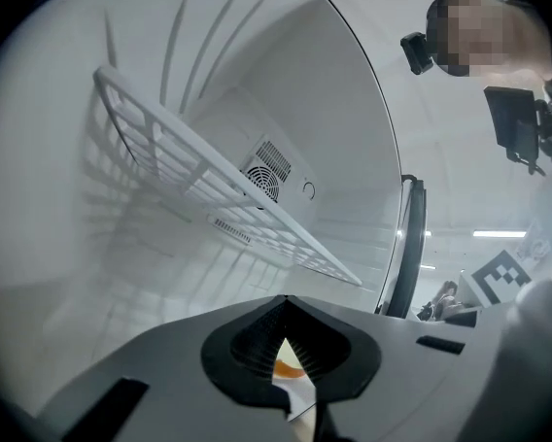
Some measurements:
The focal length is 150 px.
Are the camera and the fridge @ (x=362, y=130) separated by more than 0.51m?
No.
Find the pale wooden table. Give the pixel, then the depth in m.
Pale wooden table not found.
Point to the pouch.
Not in frame.
